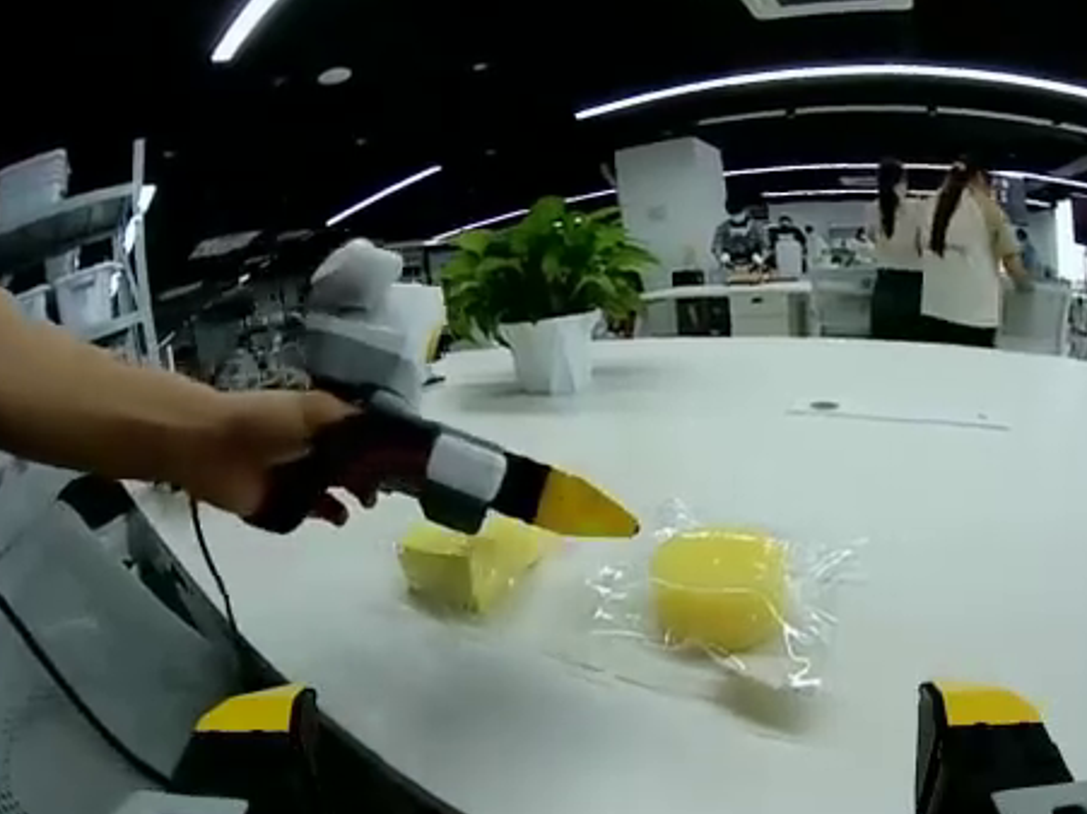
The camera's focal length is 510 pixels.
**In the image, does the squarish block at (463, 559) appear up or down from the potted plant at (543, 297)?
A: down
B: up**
A

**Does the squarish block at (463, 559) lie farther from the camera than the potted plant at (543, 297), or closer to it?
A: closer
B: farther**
A

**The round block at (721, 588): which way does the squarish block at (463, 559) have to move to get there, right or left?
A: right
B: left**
A

